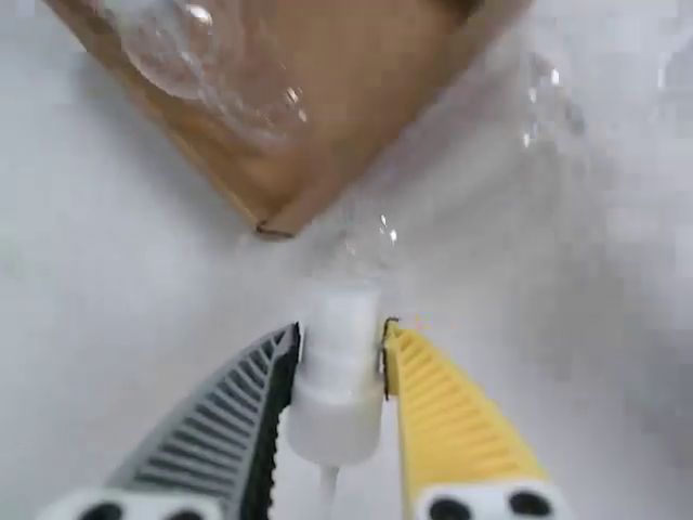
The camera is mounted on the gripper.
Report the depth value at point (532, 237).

Roughly 22.1 cm from the viewpoint.

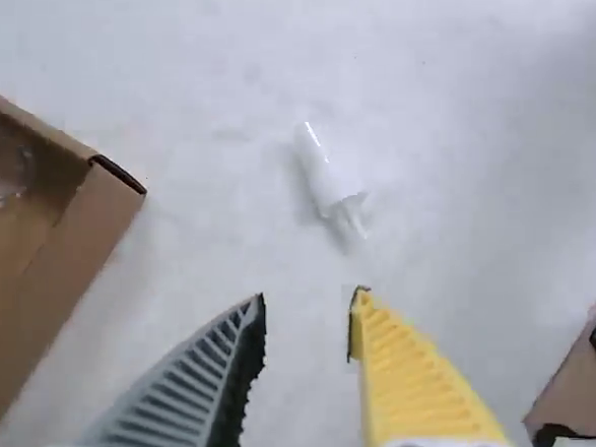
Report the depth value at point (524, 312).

Roughly 20.7 cm from the viewpoint.

